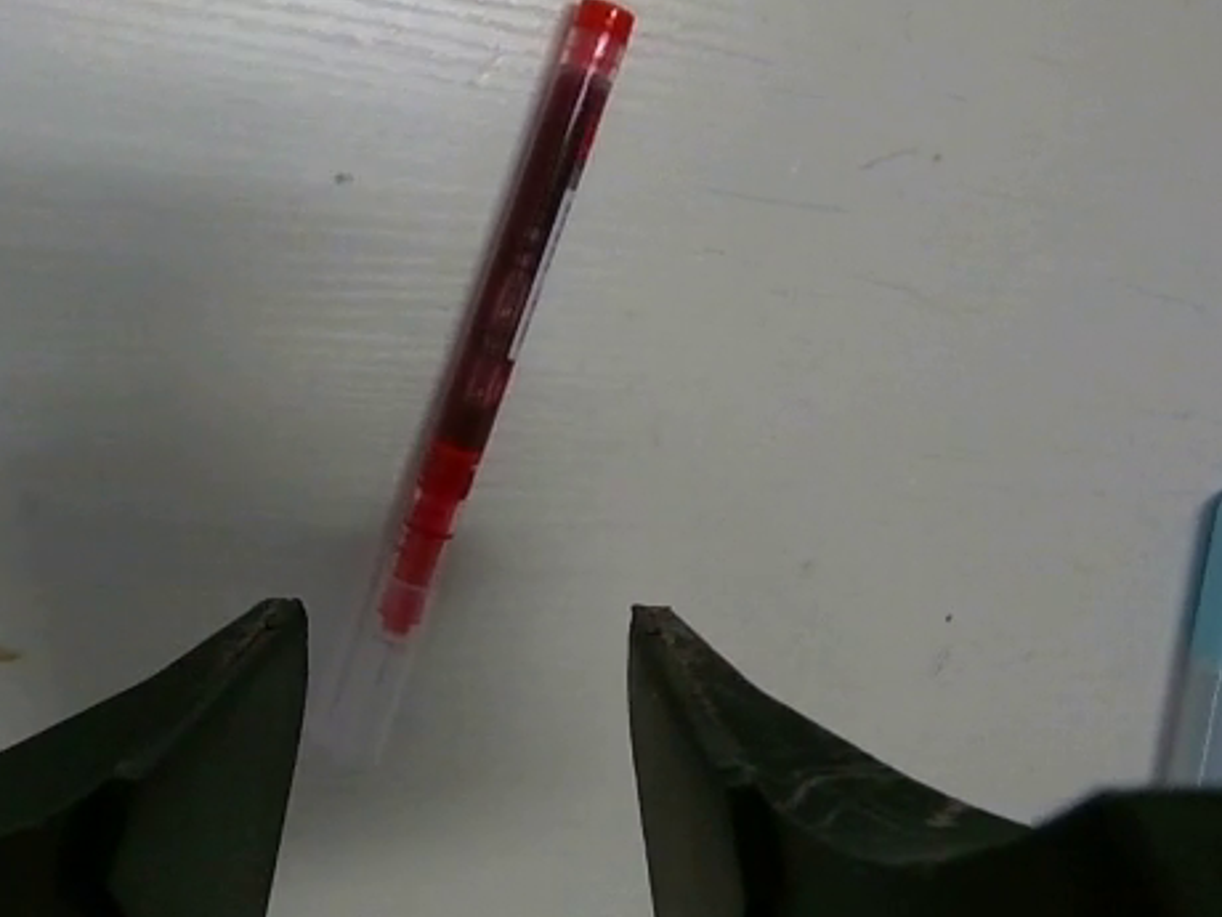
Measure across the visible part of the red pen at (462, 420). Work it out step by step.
Real size ≈ 14.4 cm
Endpoints: (343, 756), (611, 3)
Size in pixels = √((611 − 343)² + (756 − 3)²) = 799 px
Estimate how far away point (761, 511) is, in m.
0.21
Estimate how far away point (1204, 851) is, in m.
0.03
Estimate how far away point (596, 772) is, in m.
0.23
